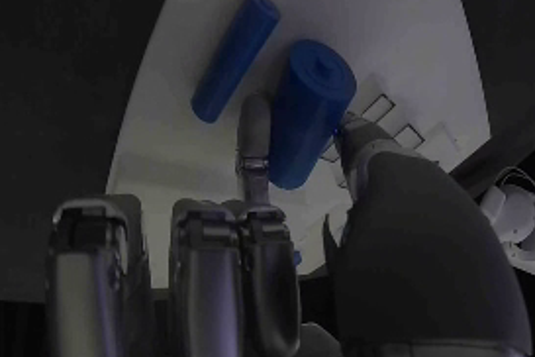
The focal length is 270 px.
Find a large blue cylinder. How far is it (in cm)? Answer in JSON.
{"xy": [316, 87], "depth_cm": 10.7}
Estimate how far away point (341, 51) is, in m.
0.131
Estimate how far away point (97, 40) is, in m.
0.083
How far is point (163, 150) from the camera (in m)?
0.138
